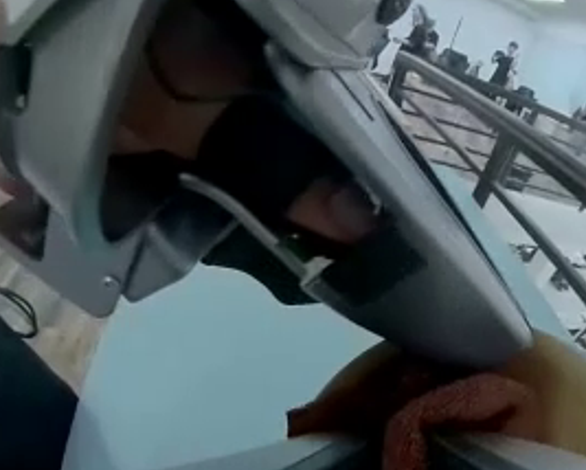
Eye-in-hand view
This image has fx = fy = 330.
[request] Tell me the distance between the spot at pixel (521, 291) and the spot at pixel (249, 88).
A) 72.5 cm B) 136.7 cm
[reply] A
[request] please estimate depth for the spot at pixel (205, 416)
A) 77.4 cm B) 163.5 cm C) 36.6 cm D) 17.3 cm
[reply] C
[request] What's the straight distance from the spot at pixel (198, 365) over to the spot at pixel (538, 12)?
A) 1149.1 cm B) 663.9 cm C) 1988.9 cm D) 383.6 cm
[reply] B
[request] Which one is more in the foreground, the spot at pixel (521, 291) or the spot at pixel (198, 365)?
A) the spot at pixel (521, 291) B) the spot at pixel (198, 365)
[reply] B
